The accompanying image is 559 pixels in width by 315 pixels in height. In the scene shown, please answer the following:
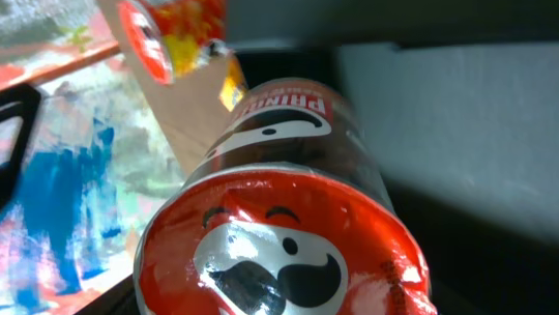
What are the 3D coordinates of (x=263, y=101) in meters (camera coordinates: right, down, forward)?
(-0.006, -0.020, 0.120)

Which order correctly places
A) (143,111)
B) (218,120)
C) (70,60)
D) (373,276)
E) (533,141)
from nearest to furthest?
(373,276) < (533,141) < (218,120) < (70,60) < (143,111)

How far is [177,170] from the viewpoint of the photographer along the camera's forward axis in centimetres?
124.7

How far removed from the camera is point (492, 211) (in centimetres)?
21.4

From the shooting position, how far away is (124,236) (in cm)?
119.9

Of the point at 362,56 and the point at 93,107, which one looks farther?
the point at 93,107

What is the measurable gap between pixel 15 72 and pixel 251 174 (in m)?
1.127

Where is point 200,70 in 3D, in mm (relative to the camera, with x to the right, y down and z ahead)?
(-110, -120, 467)

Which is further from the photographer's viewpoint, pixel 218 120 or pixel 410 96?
pixel 218 120

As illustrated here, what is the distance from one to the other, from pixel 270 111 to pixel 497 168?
0.157m

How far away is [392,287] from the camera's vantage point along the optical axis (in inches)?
2.82

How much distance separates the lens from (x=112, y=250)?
118.8cm

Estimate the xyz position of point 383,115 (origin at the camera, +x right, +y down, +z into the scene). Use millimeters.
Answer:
(75, -30, 245)

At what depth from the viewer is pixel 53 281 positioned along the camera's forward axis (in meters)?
1.102

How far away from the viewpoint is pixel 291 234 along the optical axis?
0.232 ft

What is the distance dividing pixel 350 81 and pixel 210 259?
0.690 feet

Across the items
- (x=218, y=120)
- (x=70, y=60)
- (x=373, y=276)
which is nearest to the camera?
(x=373, y=276)

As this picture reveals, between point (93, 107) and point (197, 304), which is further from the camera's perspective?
point (93, 107)

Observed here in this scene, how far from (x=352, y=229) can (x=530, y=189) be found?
0.170 meters

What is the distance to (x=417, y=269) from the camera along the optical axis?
7.1 cm

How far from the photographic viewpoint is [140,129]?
113.4cm

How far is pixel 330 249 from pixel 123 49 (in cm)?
81.4

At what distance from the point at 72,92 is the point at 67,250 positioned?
527mm
